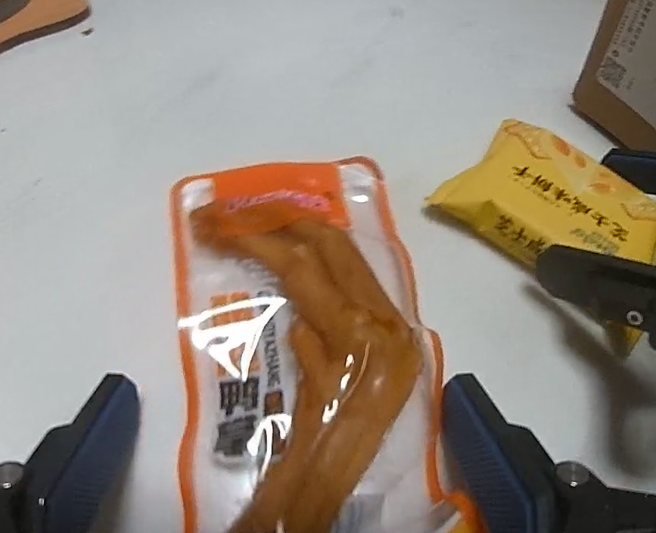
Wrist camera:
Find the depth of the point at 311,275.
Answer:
13.2cm
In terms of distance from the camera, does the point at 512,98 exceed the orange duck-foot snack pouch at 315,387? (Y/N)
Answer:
Y
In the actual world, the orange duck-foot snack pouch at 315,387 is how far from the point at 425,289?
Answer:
5.6cm
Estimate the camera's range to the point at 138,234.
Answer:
15.5cm
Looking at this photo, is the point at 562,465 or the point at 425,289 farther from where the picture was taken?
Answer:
the point at 425,289
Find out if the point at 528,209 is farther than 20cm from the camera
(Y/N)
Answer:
N
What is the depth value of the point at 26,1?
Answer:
28.9cm
